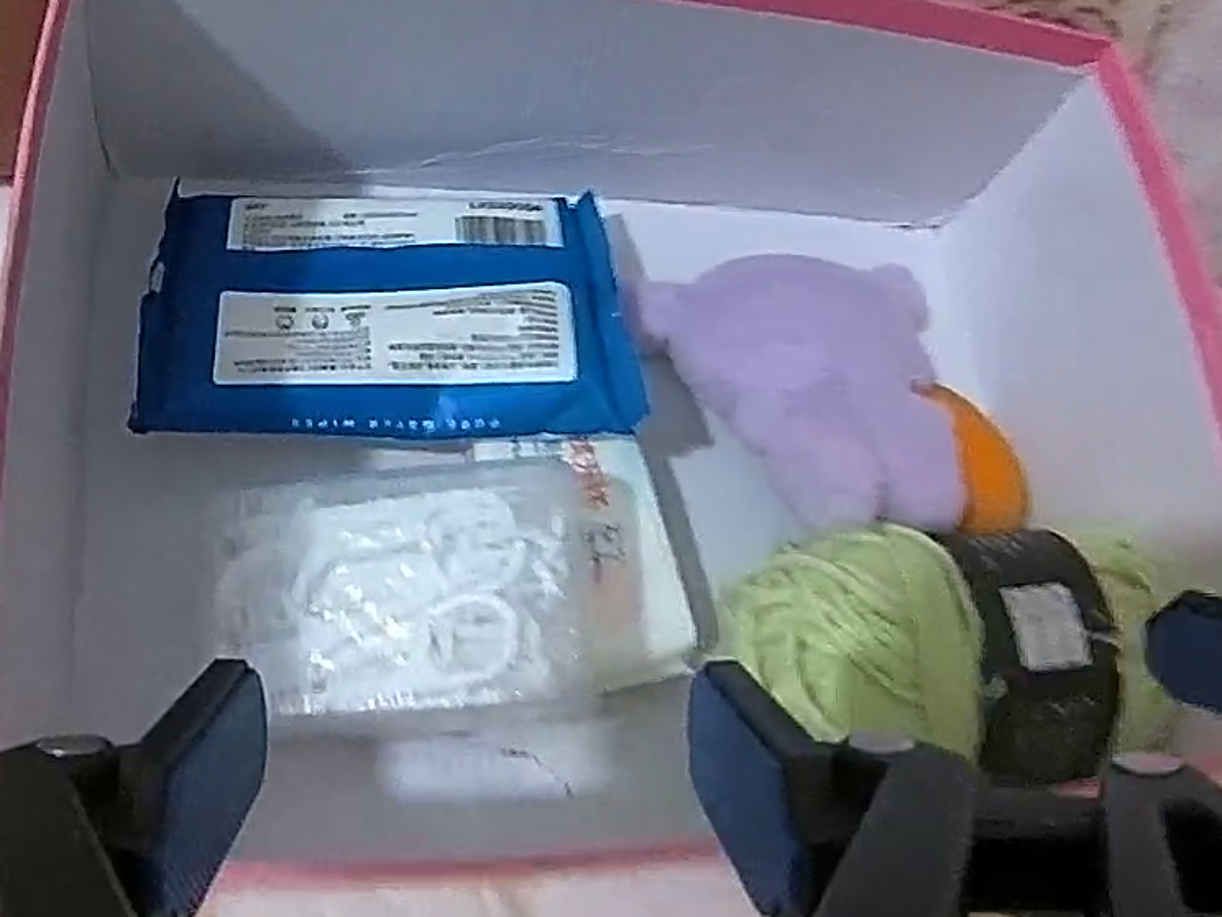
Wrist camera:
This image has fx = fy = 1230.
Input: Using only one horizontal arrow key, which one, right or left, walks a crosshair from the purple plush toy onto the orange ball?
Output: right
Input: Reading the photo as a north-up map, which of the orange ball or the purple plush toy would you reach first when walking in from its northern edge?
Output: the purple plush toy
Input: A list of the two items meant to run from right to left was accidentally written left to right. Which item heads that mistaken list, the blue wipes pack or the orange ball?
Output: the blue wipes pack
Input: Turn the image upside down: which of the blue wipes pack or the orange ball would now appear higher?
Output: the orange ball
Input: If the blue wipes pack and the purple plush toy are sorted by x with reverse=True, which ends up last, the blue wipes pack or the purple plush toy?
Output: the blue wipes pack
